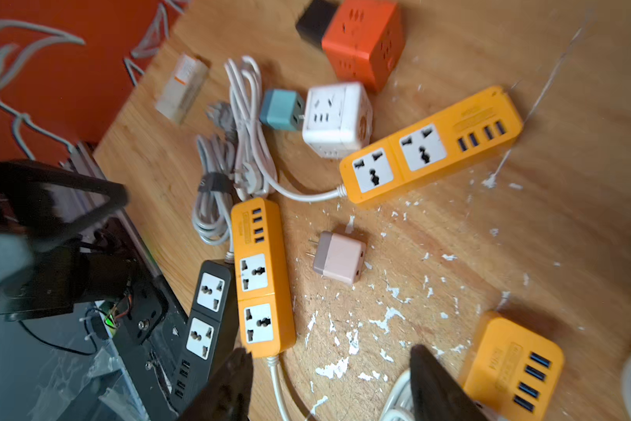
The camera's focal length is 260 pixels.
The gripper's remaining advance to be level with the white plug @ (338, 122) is one hundred ninety-five millimetres.
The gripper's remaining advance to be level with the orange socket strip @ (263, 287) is one hundred fifty-one millimetres.
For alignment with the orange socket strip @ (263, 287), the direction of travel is left.
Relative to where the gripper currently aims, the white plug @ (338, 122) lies six millimetres right and forty-eight millimetres up.
